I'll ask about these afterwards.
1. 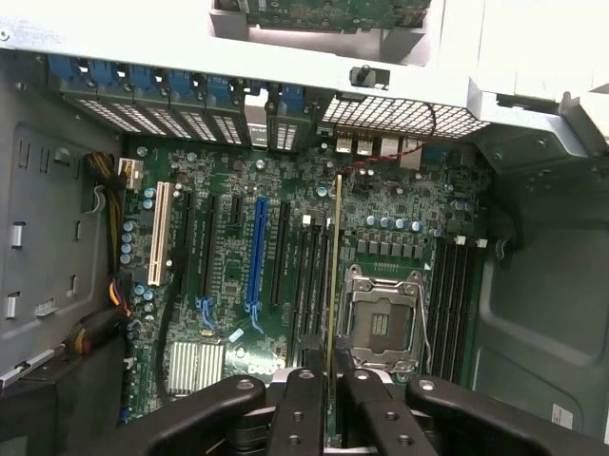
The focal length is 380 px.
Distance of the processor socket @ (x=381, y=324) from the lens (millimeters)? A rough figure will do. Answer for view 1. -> 336
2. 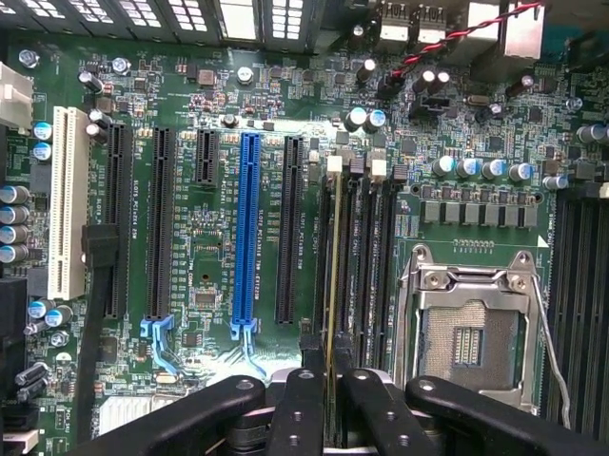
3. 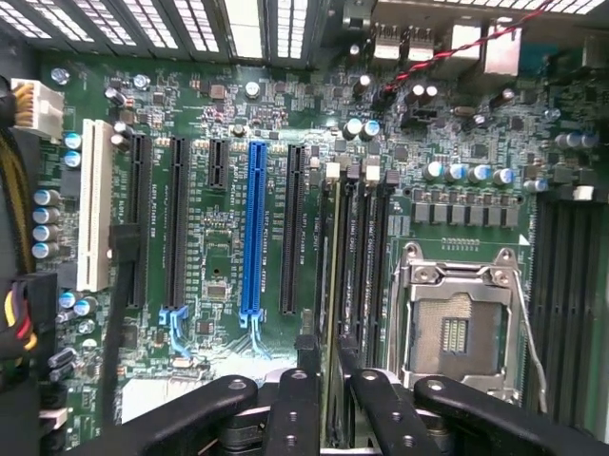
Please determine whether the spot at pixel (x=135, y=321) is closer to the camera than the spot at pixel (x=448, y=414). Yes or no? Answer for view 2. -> No.
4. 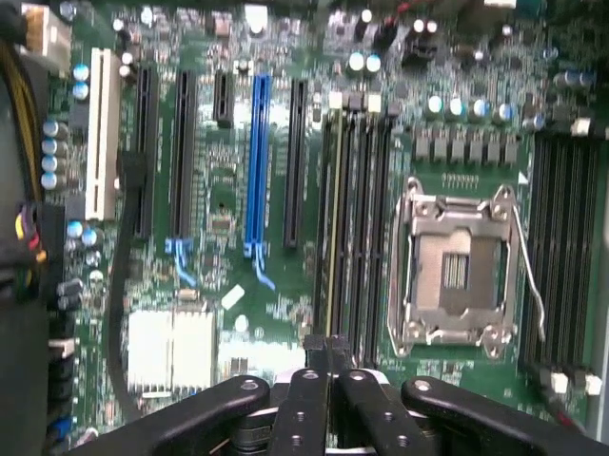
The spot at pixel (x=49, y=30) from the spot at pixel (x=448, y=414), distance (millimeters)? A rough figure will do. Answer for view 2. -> 226
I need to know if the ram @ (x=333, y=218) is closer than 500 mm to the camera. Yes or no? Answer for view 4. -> Yes.
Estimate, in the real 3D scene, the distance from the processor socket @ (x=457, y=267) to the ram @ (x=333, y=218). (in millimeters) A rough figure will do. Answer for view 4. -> 77
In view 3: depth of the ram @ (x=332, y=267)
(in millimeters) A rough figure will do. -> 205
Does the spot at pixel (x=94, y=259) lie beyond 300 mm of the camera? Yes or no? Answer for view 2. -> No.
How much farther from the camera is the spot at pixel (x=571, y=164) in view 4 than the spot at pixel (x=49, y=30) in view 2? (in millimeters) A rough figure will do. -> 42
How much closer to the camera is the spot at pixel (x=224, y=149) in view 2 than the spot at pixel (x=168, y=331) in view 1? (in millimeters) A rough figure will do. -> 141
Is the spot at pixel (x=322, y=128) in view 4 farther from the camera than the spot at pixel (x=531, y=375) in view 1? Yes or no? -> No.
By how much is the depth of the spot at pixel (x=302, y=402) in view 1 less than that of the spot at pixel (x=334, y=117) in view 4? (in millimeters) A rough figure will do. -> 109
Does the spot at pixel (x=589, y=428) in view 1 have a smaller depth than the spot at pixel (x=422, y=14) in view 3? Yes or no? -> No.
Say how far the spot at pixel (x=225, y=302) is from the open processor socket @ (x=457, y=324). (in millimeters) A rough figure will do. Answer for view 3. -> 131
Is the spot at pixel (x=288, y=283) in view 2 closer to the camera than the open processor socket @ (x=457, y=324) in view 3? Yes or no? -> Yes.
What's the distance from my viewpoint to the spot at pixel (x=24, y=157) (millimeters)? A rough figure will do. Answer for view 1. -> 196
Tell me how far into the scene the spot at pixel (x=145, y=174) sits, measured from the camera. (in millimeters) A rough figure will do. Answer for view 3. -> 197
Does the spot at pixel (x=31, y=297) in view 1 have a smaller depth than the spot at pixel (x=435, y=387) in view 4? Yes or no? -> No.
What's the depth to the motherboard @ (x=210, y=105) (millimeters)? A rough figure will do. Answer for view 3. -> 201
